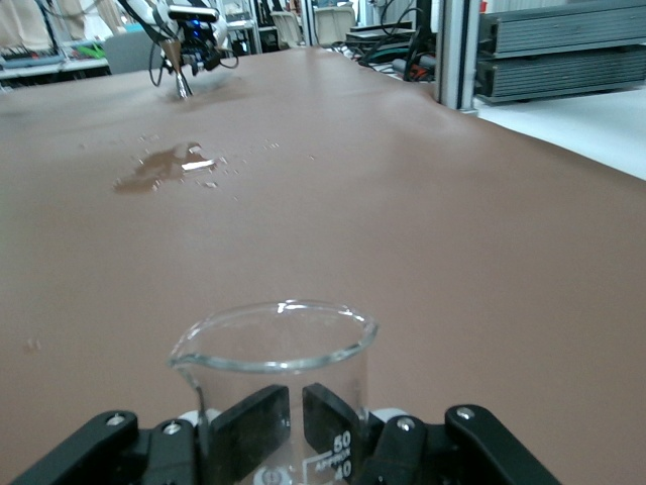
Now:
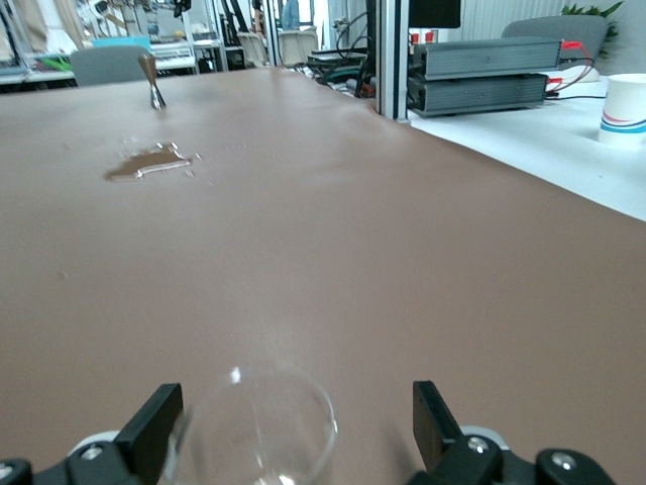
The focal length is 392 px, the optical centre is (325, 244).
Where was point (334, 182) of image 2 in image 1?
[391, 199]
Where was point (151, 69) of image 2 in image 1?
[177, 54]
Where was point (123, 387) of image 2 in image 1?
out of view
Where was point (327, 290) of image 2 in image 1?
[400, 400]
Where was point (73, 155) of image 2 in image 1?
[86, 157]
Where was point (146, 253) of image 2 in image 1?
[147, 309]
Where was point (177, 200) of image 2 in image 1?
[193, 223]
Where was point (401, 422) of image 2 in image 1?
out of view
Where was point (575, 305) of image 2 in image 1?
out of view
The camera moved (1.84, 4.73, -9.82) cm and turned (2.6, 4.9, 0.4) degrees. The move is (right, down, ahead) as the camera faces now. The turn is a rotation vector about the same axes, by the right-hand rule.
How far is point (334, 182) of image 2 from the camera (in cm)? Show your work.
Match in image 1: (391, 199)
Lens distortion: small
Without the rotation = (391, 199) rotated by (-2.6, -4.9, -0.4) degrees = (356, 217)
Parallax in y = 217 − 182 = 35 px
Pixels from centre = 217 − 244 = -27 px
Depth = (focal length × move down − pixels from centre × move ahead) ÷ parallax = (392 × 4.73 − (-27) × (-9.82)) ÷ 35 = (1854.16 − 265.14) ÷ 35 = 1589.02 ÷ 35 = 45.4 cm
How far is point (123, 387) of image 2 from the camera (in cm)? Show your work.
Match in image 1: out of view, so can't triangulate
Depth ≈ 21.3 cm
